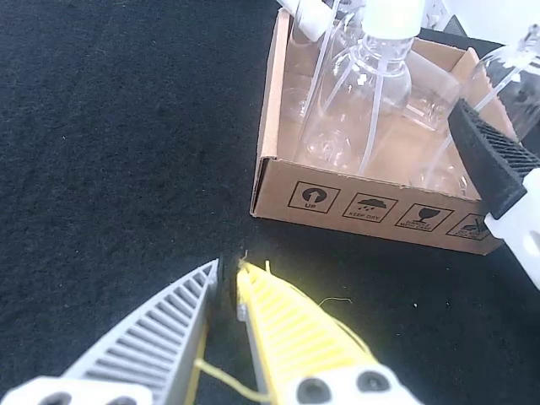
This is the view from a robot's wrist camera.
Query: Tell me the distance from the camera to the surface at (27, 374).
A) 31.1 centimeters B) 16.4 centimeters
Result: B
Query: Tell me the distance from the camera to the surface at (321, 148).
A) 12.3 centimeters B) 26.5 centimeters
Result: B
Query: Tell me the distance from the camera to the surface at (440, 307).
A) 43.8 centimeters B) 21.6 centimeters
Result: B
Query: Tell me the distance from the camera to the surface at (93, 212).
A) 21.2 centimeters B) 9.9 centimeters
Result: A
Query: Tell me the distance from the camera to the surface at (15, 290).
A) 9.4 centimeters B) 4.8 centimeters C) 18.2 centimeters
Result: C
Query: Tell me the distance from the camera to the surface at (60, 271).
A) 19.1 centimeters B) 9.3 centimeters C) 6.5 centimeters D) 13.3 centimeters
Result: A
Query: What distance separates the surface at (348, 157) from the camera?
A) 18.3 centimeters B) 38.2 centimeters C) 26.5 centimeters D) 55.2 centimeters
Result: C
